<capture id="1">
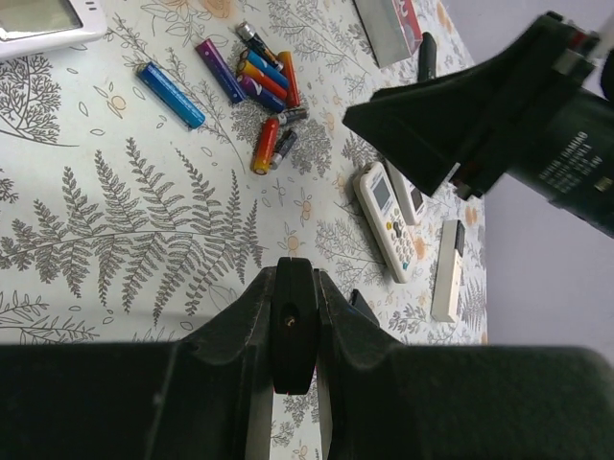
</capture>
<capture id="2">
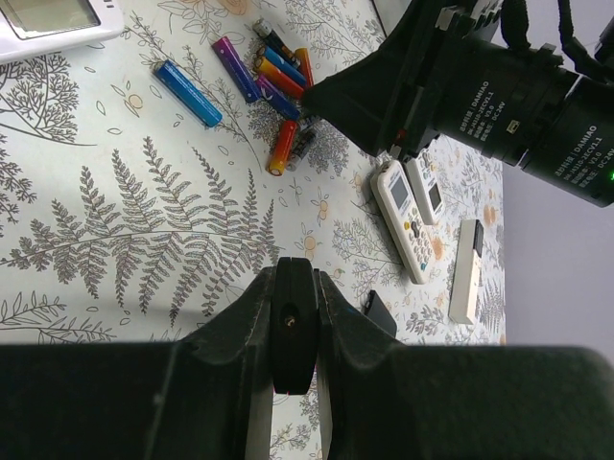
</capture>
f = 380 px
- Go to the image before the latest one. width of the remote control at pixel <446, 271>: 3.5 cm
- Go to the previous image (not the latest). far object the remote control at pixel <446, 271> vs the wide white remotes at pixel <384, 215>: the remote control
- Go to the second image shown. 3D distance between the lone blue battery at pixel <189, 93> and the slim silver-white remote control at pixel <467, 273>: 43.8 cm
